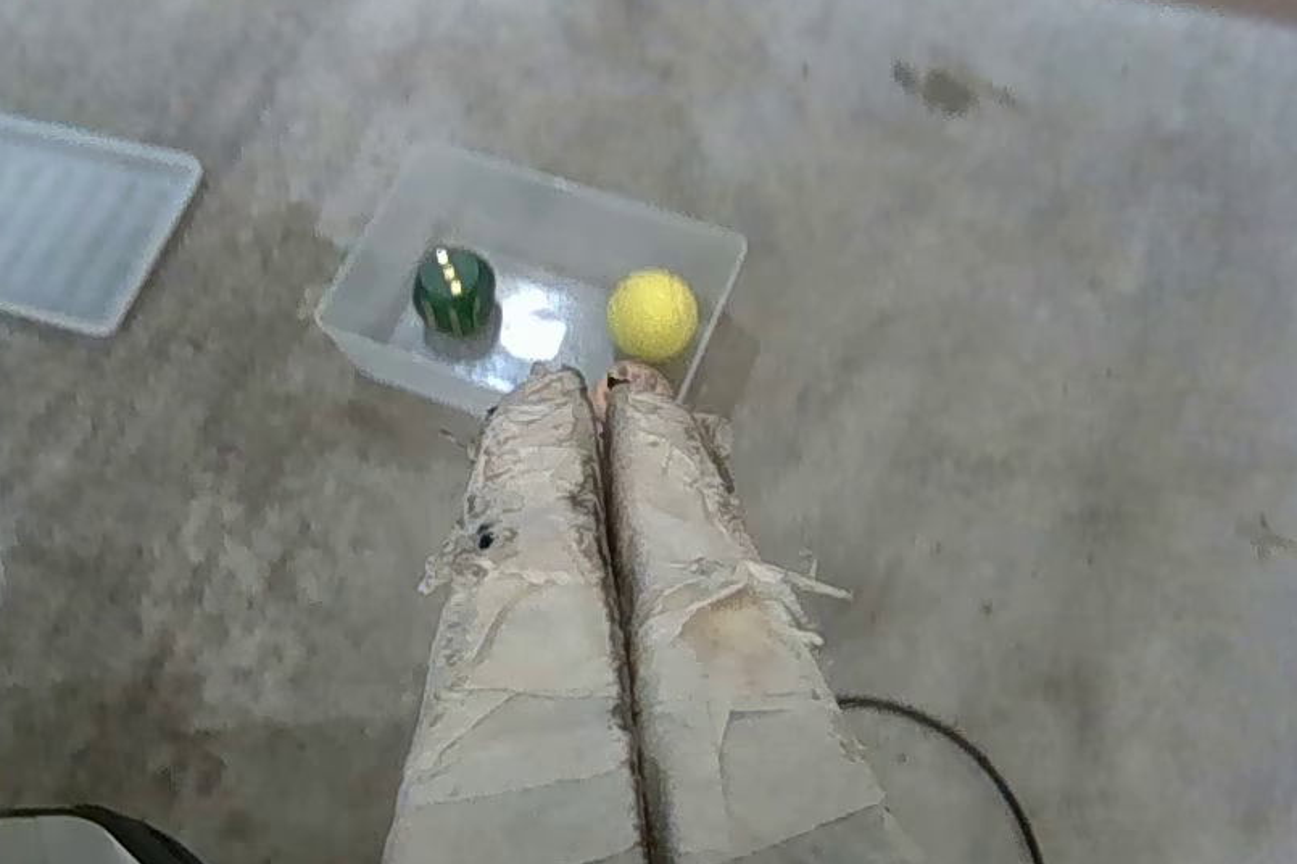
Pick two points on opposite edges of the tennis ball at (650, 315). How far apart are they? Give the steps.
Actual size ≈ 6.2 cm
Edges: (608, 315), (696, 315)
Size in pixels = 696 - 608 = 88 px
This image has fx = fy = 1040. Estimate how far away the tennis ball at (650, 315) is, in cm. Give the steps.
Distance from the camera = focal length * actual size / size in pixels = 1040 * 6.2 / 88 = 73.3 cm
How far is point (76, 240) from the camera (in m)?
0.880
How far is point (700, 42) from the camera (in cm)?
90.0
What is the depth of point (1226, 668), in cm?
65.7
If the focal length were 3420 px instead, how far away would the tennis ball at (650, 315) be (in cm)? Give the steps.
Distance from the camera = focal length * actual size / size in pixels = 3420 * 6.2 / 88 = 241.0 cm
